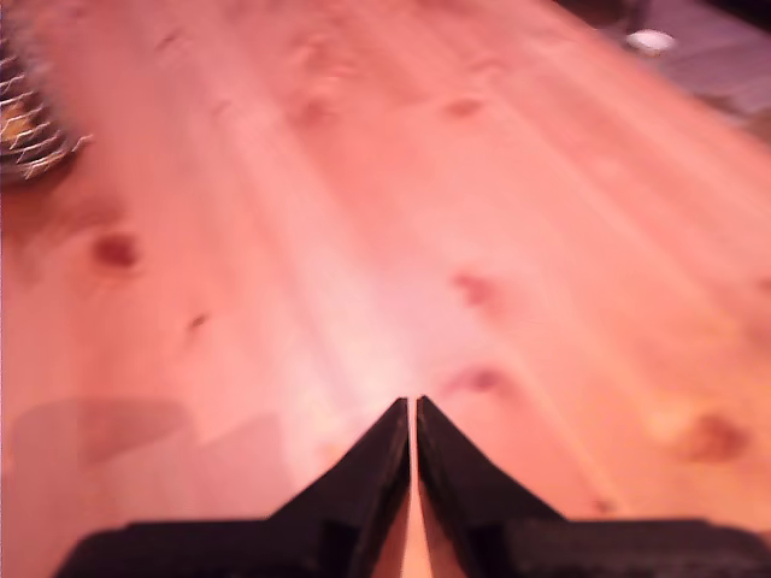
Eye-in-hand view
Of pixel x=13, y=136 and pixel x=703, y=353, pixel x=703, y=353 is lower.
